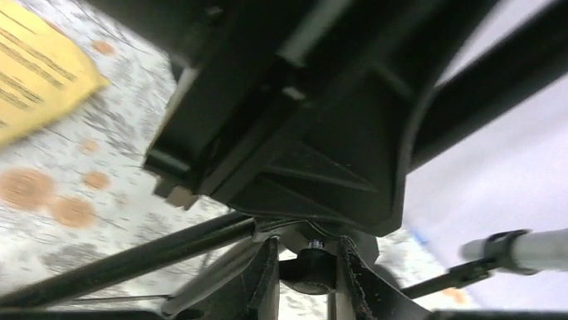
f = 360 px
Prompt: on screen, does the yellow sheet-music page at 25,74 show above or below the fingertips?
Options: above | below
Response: above

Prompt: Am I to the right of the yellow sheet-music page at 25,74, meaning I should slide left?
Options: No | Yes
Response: Yes

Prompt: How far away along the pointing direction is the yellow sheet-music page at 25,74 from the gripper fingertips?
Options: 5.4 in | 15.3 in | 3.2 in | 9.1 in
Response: 9.1 in

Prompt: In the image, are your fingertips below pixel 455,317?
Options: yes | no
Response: no

